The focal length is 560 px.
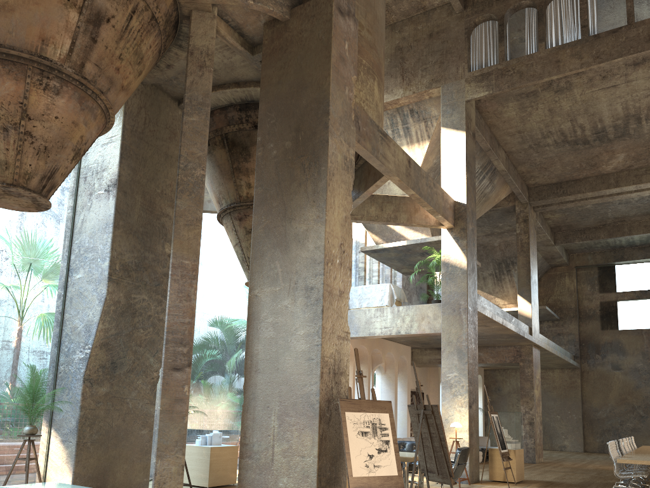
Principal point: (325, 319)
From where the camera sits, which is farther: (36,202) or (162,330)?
(162,330)

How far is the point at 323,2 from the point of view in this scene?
6888mm

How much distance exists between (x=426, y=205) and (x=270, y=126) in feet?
17.5

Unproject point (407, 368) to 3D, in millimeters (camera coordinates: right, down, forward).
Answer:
(2928, 1733, 19867)

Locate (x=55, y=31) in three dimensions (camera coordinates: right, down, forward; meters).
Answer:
(-2.80, -2.99, 5.80)

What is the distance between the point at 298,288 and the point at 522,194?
14.7m

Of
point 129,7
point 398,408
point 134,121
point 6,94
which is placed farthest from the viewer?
point 398,408

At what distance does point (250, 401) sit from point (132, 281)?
310cm

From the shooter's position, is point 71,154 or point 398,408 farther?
point 398,408

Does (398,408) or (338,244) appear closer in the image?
(338,244)

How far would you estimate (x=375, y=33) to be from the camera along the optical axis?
10.0 m

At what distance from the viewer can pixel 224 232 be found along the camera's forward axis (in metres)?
56.5

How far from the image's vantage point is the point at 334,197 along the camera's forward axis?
6.52 metres

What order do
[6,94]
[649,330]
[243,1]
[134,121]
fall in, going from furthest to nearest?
[649,330], [134,121], [243,1], [6,94]

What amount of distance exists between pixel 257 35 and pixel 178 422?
5.27 metres

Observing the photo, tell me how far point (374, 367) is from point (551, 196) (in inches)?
332

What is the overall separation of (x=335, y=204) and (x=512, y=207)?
594 inches

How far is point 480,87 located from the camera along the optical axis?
42.9 ft

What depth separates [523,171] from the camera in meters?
18.2

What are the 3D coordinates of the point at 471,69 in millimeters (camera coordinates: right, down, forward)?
(3581, -6085, 13596)

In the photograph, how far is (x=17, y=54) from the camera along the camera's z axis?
569 cm

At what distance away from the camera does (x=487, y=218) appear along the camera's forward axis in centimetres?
2108

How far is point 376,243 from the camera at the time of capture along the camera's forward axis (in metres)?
16.9
